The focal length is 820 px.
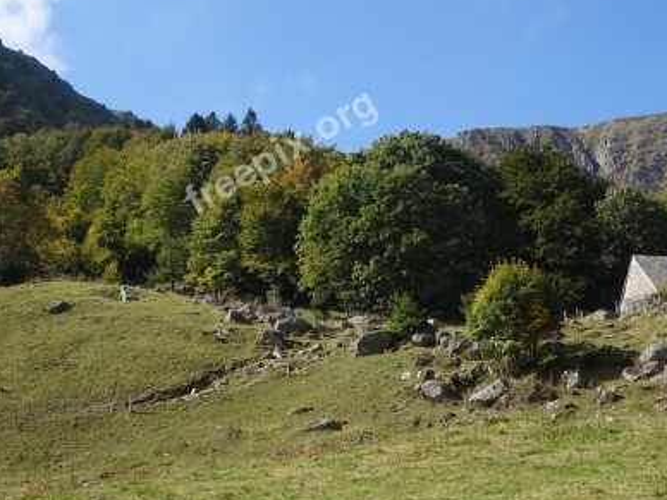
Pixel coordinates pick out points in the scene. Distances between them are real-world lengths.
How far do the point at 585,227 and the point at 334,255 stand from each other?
2163 centimetres

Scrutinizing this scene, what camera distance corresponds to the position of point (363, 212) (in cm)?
6031

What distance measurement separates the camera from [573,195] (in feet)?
225

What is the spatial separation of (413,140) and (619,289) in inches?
903

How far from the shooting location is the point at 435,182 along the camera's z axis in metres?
63.3

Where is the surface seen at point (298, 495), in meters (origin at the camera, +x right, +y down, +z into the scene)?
(-1.05, 7.25, 24.63)

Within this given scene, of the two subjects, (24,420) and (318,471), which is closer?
(318,471)

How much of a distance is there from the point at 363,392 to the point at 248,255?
35.0 meters

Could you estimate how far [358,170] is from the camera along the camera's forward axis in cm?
6599

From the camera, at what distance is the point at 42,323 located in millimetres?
55716

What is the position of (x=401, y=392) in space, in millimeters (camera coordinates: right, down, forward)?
(3226, 6775, 39545)

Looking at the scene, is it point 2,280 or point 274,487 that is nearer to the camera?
point 274,487

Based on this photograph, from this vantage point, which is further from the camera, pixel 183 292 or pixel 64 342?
pixel 183 292

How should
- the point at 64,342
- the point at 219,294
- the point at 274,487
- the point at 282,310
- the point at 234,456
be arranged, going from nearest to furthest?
the point at 274,487 < the point at 234,456 < the point at 64,342 < the point at 282,310 < the point at 219,294

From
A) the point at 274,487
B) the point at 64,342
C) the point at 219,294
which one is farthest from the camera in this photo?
the point at 219,294

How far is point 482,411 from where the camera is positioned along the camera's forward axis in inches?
1422

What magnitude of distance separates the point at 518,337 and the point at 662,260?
3091cm

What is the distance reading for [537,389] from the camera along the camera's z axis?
122 ft

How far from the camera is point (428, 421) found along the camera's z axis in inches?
1407

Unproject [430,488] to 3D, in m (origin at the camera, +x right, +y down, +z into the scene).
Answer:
(2.80, 6.89, 24.13)

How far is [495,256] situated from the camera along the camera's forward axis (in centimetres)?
6659

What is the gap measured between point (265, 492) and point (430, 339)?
75.9 ft

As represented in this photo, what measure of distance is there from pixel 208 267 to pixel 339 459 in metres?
48.5
